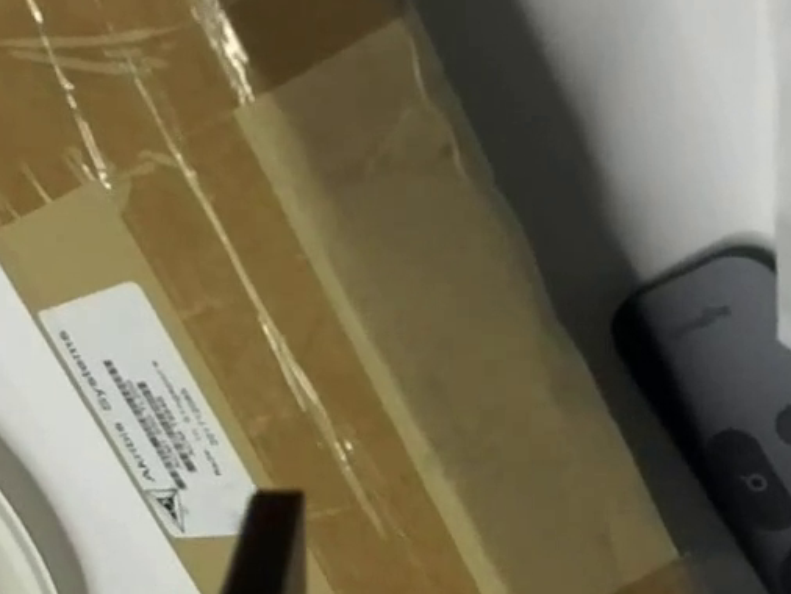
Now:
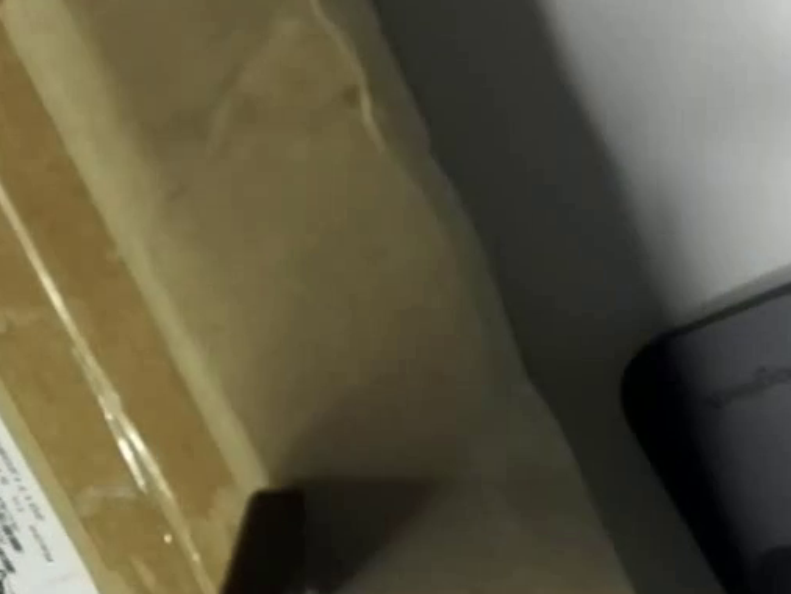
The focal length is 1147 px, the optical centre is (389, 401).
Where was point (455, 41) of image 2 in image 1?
[489, 99]
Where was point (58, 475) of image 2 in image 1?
[235, 409]
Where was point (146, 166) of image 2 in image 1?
[325, 201]
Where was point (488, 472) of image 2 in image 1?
[537, 382]
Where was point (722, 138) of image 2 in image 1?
[672, 158]
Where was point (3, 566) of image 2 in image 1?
[175, 485]
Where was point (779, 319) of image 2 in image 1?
[715, 275]
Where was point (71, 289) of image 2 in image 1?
[264, 281]
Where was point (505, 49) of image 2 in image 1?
[524, 104]
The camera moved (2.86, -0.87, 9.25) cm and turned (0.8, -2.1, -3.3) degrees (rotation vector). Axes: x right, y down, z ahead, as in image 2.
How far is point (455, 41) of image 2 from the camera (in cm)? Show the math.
Match in image 1: (489, 99)
Lens distortion: small
Without the rotation = (489, 99) rotated by (-0.8, 2.1, 3.3) degrees = (548, 122)
Shift in x = 548 - 455 = 93 px
Pixels from centre = 548 - 389 = 159 px
Depth = (focal length × move right - pixels from centre × move ahead) / shift = (1147 × 2.86 - 159 × 9.25) / 93 = (3280.42 - 1470.75) / 93 = 1809.67 / 93 = 19.5 cm
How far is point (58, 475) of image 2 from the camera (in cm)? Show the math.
Match in image 1: (235, 409)
Lens distortion: small
Without the rotation = (235, 409) rotated by (-0.8, 2.1, 3.3) degrees = (277, 417)
Shift in x = 277 - 58 = 219 px
Pixels from centre = 277 - 389 = -112 px
Depth = (focal length × move right - pixels from centre × move ahead) / shift = (1147 × 2.86 - (-112) × 9.25) / 219 = (3280.42 - (-1036)) / 219 = 4316.42 / 219 = 19.7 cm
